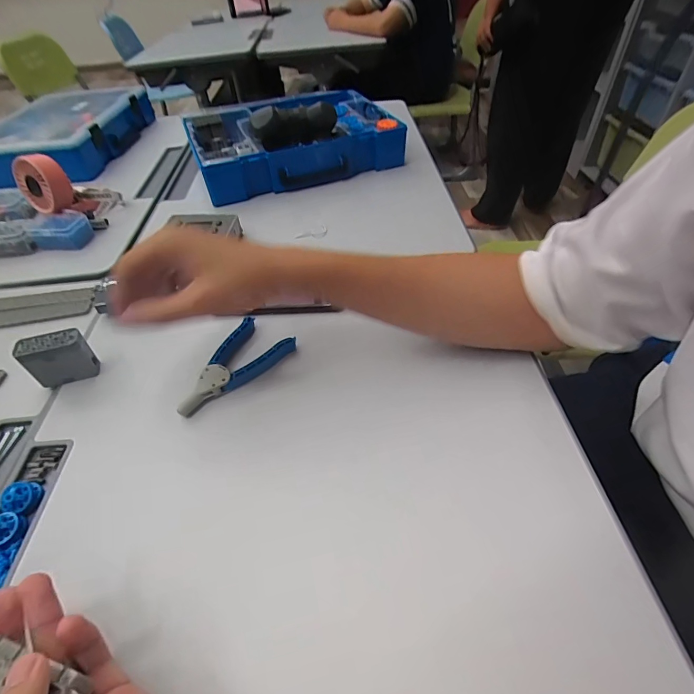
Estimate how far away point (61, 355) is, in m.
0.395
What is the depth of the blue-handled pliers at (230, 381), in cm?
41.6
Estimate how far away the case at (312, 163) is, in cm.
75.0
